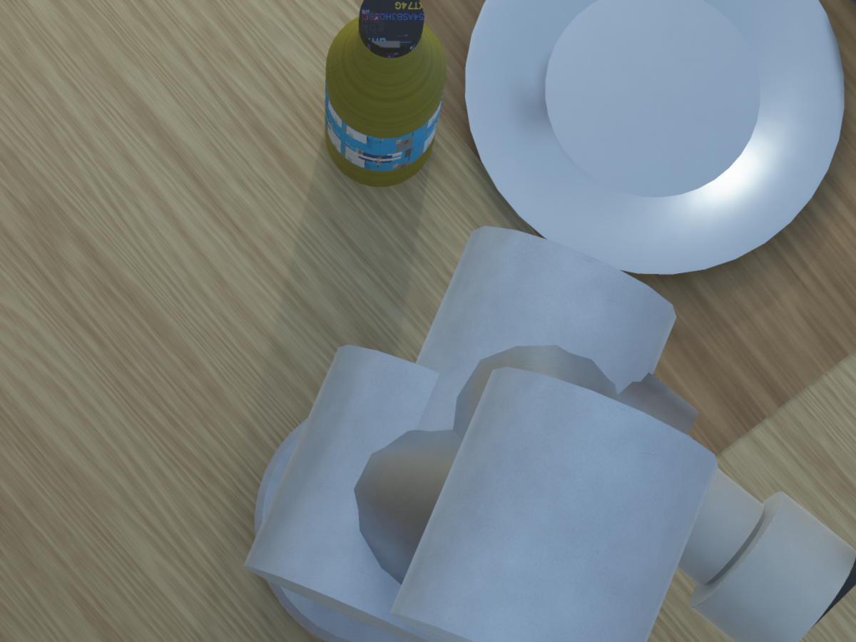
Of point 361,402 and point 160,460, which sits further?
point 160,460

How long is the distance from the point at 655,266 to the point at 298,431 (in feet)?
0.701

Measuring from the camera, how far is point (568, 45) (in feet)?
4.659

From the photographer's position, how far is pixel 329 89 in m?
1.273

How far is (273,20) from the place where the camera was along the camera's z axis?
1.420 metres

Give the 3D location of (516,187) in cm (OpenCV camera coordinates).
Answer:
(4.8, -7.2, 139.6)

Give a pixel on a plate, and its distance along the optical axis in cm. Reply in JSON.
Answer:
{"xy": [655, 122], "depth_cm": 141.5}

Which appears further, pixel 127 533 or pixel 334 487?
pixel 127 533

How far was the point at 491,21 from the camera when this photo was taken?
1410 mm

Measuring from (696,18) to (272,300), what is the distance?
0.925ft

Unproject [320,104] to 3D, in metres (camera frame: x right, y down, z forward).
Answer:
(-0.059, -0.119, 1.414)

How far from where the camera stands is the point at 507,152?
140.0 cm

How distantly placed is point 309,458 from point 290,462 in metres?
0.024

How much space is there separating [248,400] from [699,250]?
0.257 m

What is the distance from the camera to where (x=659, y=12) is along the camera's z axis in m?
1.425

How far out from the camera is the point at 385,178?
1.388 meters

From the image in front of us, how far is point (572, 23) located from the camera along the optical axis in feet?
4.666
